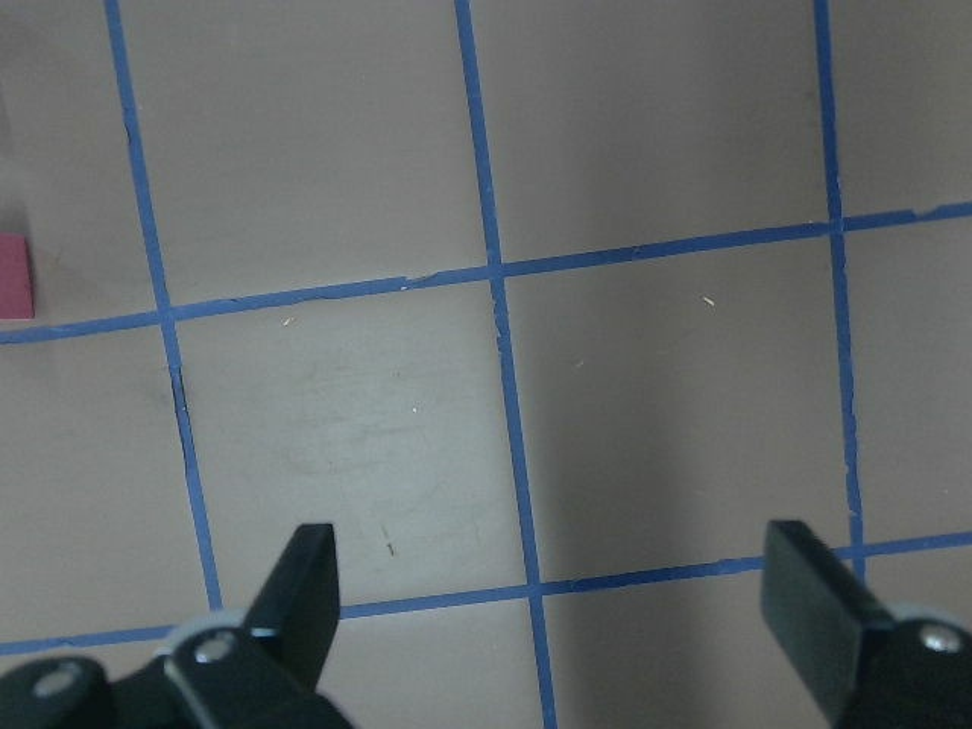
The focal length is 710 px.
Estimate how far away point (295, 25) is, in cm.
48.1
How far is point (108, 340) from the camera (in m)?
0.510
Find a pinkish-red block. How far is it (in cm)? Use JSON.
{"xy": [15, 265], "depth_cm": 49.7}
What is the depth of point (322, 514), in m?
0.524
